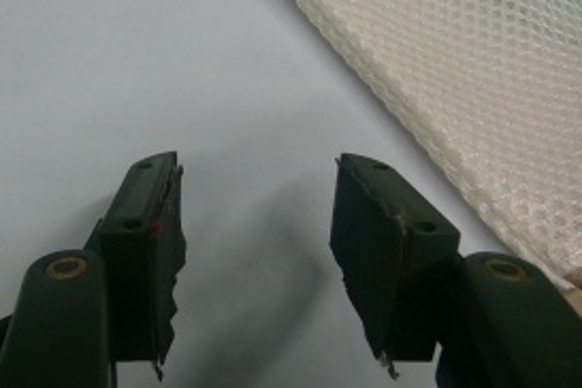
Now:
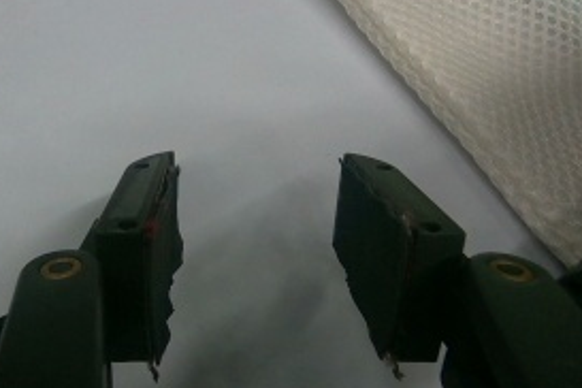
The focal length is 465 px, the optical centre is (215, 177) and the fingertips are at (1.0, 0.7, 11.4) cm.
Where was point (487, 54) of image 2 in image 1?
[443, 44]
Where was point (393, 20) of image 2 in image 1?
[344, 12]
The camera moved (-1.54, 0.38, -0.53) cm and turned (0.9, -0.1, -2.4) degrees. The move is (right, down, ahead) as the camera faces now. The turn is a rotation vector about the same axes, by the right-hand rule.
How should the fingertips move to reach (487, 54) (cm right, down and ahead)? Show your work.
In image 1: (443, 44)
Lens distortion: small
With the camera's turn undone = (443, 44) rotated by (-0.9, 0.1, 2.4) degrees = (448, 61)
Parallax in x = 448 − 487 = -39 px
Pixels from centre = 448 − 215 = 233 px
Depth = (focal length × move right − pixels from centre × move ahead) ÷ parallax = (465 × (-1.54) − 233 × (-0.53)) ÷ (-39) = (-716.1 − (-123.49)) ÷ (-39) = -592.61 ÷ (-39) = 15.2 cm
Right of the camera = (x − centre x) × depth ÷ focal length = (487 − 215) × 15.2 ÷ 465 = 8.9 cm
Down from the camera = (y − centre y) × depth ÷ focal length = (54 − 177) × 15.2 ÷ 465 = -4.0 cm
From the fingertips = (right, down, depth) − fingertips = (8.9, -4.0, 15.2) − (1.0, 0.7, 11.4) = (7.9, -4.7, 3.8) cm
Would closing now pinch that exact spot? no
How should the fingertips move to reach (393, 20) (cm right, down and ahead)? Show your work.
In image 1: (344, 12)
Lens distortion: small
With the camera's turn undone = (344, 12) rotated by (-0.9, 0.1, 2.4) degrees = (351, 26)
Parallax in x = 351 − 393 = -42 px
Pixels from centre = 351 − 215 = 136 px
Depth = (focal length × move right − pixels from centre × move ahead) ÷ parallax = (465 × (-1.54) − 136 × (-0.53)) ÷ (-42) = (-716.1 − (-72.08)) ÷ (-42) = -644.02 ÷ (-42) = 15.3 cm
Right of the camera = (x − centre x) × depth ÷ focal length = (393 − 215) × 15.3 ÷ 465 = 5.9 cm
Down from the camera = (y − centre y) × depth ÷ focal length = (20 − 177) × 15.3 ÷ 465 = -5.2 cm
From the fingertips = (right, down, depth) − fingertips = (5.9, -5.2, 15.3) − (1.0, 0.7, 11.4) = (4.9, -5.9, 3.9) cm
Would closing now pinch that exact spot? no
